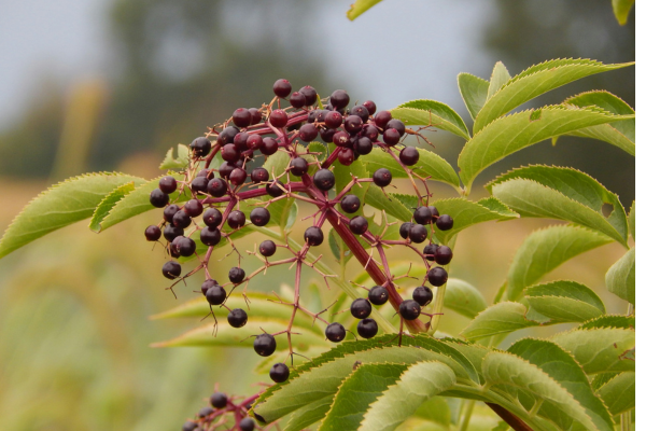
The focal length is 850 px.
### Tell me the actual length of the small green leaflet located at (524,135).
56 mm

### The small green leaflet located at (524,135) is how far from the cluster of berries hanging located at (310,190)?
70 mm

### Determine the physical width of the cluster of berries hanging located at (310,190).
87 mm

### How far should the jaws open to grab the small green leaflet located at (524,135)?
19 mm

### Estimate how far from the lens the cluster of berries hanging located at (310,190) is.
252 mm

